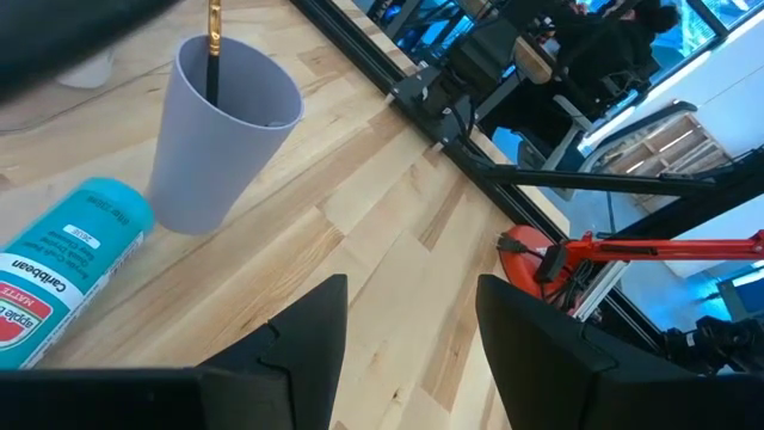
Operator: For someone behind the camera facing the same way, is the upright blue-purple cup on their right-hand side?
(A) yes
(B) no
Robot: (B)
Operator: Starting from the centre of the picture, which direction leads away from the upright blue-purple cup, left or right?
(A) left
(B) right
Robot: (B)
